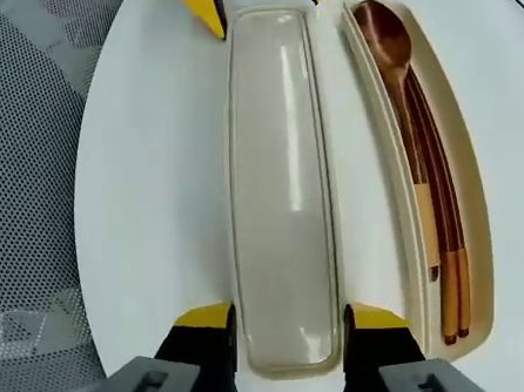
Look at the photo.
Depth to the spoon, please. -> Approximately 12.6 cm.
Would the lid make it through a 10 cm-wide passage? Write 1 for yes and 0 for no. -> 1
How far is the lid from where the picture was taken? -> Approximately 13.1 cm.
